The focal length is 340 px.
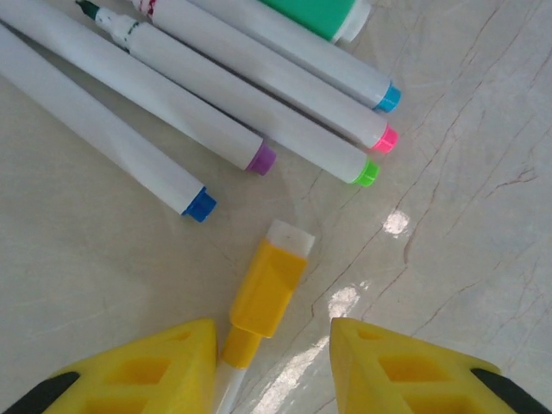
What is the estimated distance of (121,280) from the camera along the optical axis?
0.093m

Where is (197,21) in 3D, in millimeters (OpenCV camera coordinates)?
(-18, -46, 84)

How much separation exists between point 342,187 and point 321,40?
42 mm

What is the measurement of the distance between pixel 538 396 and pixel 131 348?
14.9cm

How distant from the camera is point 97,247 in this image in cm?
9.1

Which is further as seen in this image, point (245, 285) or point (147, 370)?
point (245, 285)

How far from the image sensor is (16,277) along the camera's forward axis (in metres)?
0.087

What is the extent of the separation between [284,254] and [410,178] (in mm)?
50

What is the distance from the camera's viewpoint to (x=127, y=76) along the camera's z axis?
0.278 ft

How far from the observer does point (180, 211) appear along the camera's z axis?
8.7cm

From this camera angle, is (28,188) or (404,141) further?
(404,141)

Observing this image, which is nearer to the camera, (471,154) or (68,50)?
(68,50)

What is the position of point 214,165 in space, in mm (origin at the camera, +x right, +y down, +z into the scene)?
(-16, -12, 95)

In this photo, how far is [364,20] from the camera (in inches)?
3.50

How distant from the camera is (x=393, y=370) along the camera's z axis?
0.234ft

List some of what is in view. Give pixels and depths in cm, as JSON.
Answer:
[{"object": "table", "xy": [448, 215], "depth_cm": 11.3}, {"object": "green marker", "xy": [323, 13], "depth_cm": 8.6}]

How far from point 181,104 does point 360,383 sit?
2.99 inches

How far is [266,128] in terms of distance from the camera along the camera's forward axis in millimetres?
94
